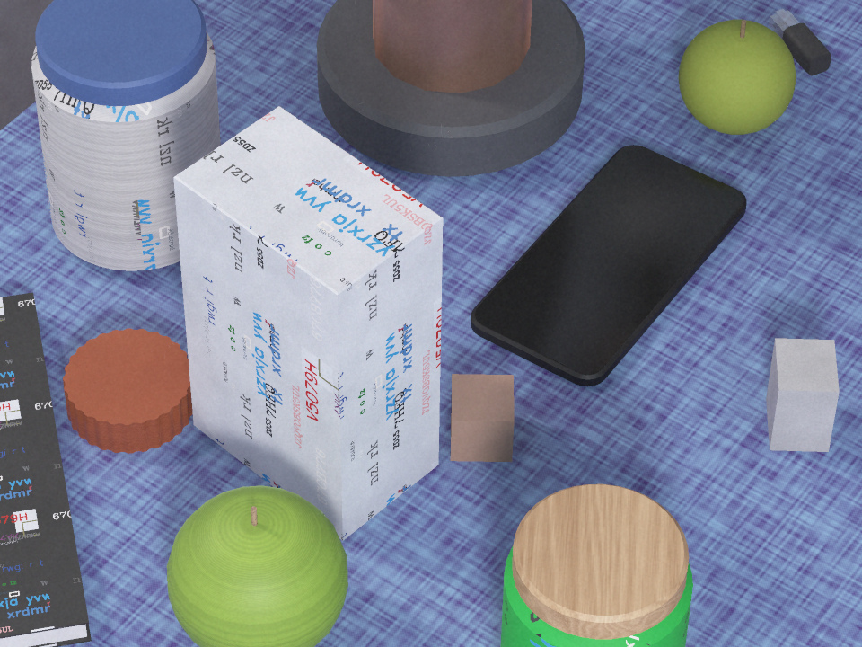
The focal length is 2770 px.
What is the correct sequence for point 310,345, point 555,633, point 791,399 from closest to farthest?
1. point 555,633
2. point 310,345
3. point 791,399

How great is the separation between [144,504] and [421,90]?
10.97 inches

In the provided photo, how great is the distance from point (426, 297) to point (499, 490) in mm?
126

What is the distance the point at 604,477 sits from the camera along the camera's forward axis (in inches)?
50.82

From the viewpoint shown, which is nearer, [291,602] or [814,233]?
[291,602]

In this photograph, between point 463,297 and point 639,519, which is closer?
point 639,519

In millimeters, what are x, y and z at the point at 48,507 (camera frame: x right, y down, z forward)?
(-174, 83, 1258)

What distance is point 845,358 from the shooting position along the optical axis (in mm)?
1343

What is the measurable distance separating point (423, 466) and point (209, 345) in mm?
116

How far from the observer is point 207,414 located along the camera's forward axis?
1.292m

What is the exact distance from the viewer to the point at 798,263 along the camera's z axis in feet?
4.549

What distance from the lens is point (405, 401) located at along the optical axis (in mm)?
1237

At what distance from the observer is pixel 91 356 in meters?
1.312

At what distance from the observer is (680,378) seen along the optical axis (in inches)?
52.49

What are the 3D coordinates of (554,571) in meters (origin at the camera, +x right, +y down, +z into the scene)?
(0.049, 0.099, 1.110)

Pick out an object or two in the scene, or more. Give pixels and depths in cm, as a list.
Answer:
- cap (128, 390): 129.7 cm
- cube (482, 418): 127.7 cm

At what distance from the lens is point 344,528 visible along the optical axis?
1.258 metres

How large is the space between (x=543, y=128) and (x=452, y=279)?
102mm
